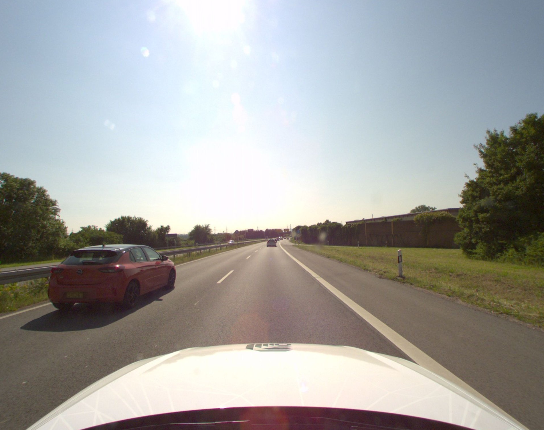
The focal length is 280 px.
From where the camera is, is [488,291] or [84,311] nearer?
[84,311]

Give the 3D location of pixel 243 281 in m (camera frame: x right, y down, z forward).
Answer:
(-1.06, 2.38, 9.86)

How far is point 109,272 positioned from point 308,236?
7441 centimetres

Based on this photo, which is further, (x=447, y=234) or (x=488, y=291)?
(x=447, y=234)

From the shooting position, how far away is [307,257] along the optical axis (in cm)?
2136

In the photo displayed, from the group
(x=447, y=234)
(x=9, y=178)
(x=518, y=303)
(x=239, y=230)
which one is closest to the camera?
(x=518, y=303)

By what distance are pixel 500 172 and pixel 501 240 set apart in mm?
6032

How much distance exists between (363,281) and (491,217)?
19.3 metres

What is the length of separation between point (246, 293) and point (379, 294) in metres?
3.56

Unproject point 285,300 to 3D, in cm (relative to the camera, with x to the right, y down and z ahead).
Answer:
(33, 209, 670)

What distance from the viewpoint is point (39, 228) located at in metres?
29.6

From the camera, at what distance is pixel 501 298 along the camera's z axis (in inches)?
270

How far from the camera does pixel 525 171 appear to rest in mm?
21114

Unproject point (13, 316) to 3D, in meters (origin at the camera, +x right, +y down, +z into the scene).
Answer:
(-3.80, 1.47, 3.86)

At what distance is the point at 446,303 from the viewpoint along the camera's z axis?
6.15 meters

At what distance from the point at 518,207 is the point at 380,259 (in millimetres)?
11835

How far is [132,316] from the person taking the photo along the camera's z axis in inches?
210

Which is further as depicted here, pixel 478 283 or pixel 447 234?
pixel 447 234

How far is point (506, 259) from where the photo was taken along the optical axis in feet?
67.1

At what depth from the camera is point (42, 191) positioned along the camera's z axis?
30.8 metres

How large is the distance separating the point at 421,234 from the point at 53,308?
164 ft

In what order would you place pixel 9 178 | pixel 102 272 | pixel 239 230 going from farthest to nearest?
pixel 239 230 > pixel 9 178 > pixel 102 272

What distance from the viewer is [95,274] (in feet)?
15.9
